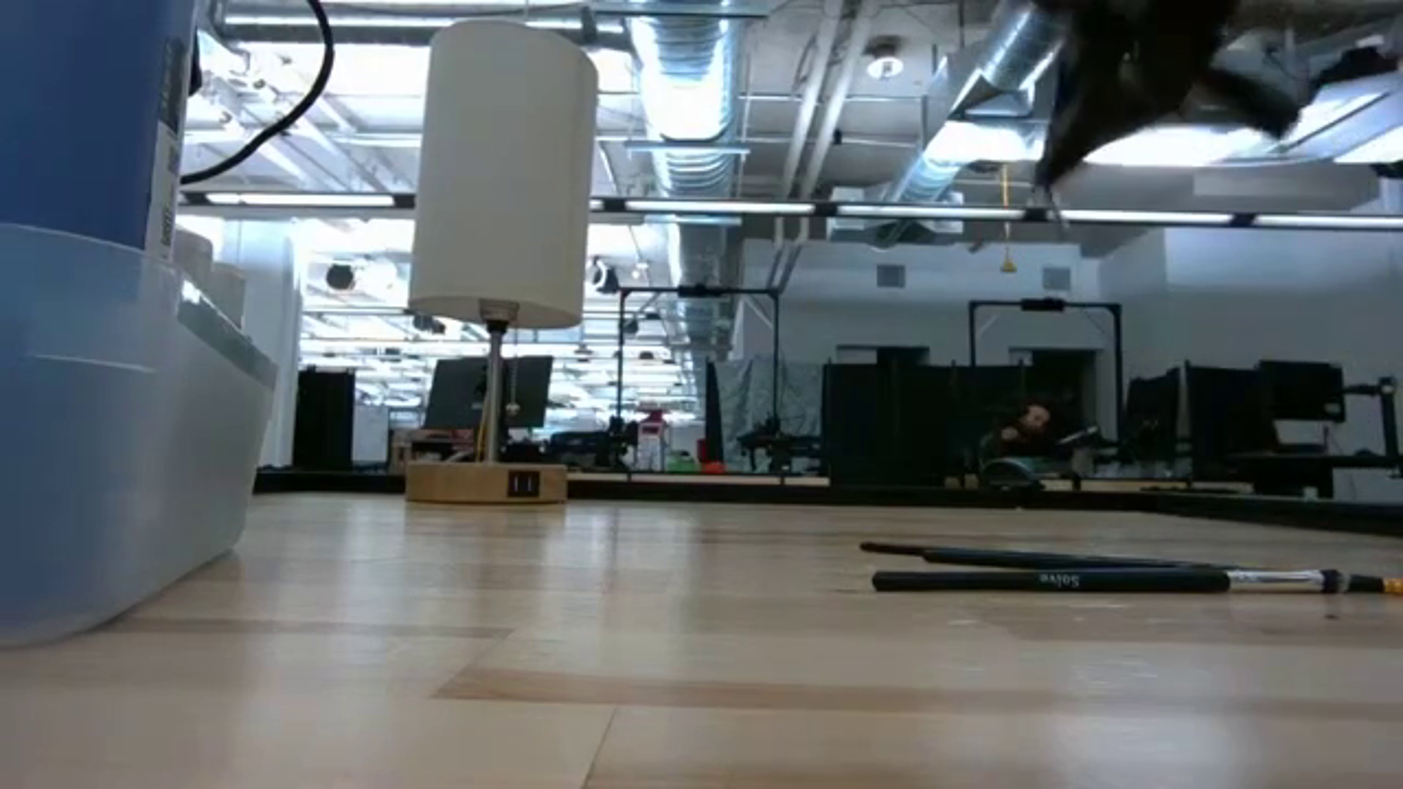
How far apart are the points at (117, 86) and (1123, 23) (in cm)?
54.4
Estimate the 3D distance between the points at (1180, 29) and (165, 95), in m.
0.504
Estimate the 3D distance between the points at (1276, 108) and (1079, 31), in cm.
10.9
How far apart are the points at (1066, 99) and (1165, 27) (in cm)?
5.9
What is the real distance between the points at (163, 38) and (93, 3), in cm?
2.9
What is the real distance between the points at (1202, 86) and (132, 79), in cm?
54.8
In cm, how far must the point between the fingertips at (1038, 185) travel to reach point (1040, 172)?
1.3
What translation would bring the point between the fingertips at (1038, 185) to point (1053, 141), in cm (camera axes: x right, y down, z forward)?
-0.2, -1.9, -2.3
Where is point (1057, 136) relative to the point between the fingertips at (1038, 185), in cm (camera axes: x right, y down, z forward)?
-0.2, -1.9, -2.7
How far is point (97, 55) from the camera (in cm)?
34.0
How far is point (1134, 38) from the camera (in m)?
0.363
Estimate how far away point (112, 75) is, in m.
0.335
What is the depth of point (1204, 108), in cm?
42.5
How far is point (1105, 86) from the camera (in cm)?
37.4
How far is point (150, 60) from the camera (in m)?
0.362
